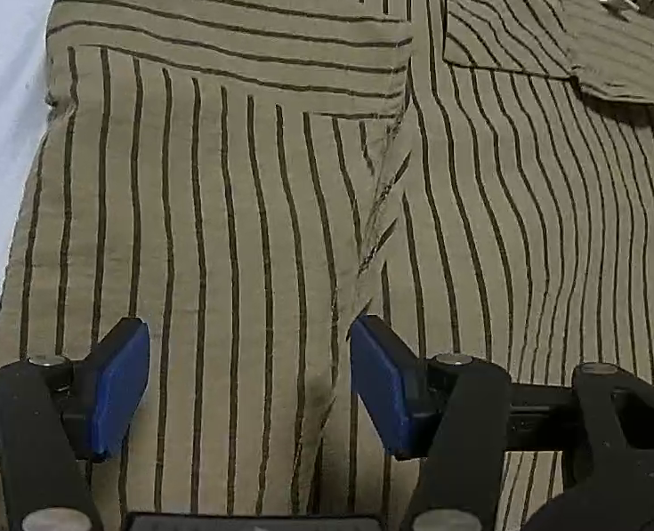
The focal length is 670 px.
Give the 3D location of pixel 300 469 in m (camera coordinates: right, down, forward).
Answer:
(-0.008, 0.068, 0.216)

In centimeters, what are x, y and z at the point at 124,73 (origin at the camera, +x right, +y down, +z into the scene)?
(-7.2, -6.7, 22.1)

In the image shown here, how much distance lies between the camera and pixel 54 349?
20.2 cm

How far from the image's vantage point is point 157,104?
22.6 centimetres

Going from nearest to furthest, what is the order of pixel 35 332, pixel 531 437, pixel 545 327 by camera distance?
1. pixel 531 437
2. pixel 35 332
3. pixel 545 327

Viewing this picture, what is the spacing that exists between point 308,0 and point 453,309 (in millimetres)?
144

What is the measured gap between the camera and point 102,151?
21.4 centimetres

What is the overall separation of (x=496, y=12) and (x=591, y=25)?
0.082 meters

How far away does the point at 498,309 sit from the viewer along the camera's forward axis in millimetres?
259

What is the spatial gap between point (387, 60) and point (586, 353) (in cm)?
15.4

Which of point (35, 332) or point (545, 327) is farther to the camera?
point (545, 327)

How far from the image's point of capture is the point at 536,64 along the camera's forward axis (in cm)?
32.7

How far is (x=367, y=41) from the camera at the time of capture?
0.911 feet

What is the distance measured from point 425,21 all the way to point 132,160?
0.169 metres

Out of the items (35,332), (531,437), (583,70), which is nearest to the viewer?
(531,437)

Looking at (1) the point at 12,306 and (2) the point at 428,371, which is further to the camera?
(1) the point at 12,306

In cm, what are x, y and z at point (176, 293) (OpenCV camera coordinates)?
(-5.0, 1.0, 21.9)

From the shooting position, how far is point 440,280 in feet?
0.835

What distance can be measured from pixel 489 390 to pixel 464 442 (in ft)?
0.058

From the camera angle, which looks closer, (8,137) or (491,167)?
(8,137)

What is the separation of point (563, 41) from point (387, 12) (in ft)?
0.358

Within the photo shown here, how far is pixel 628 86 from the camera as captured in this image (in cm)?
34.9

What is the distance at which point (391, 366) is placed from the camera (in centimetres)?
11.9
